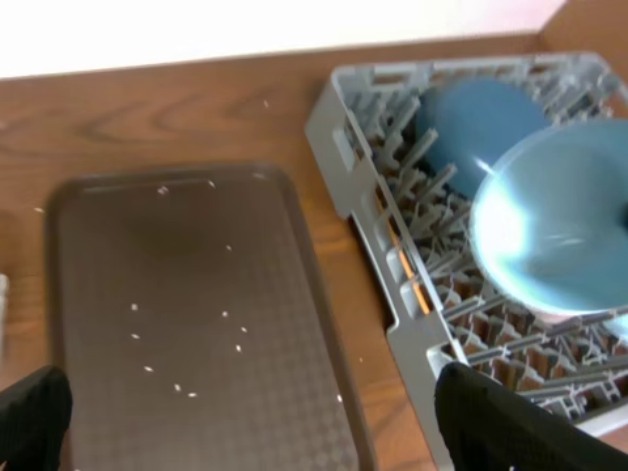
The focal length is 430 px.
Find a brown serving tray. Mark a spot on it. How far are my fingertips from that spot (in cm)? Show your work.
Where the fingertips would meet: at (250, 386), depth: about 9.5 cm
Brown serving tray: at (194, 340), depth: about 45.3 cm
Ahead = object depth - fingertip depth = 45.3 - 9.5 = 35.8 cm
Right of the fingertips: about -6.3 cm
Down from the fingertips: about 7.8 cm
Distance = sqrt(ahead^2 + right^2 + down^2) = sqrt(35.8^2 + (-6.3)^2 + 7.8^2) = 37.2 cm
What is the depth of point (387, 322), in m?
0.51
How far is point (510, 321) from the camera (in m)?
0.53
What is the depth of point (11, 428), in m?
0.07
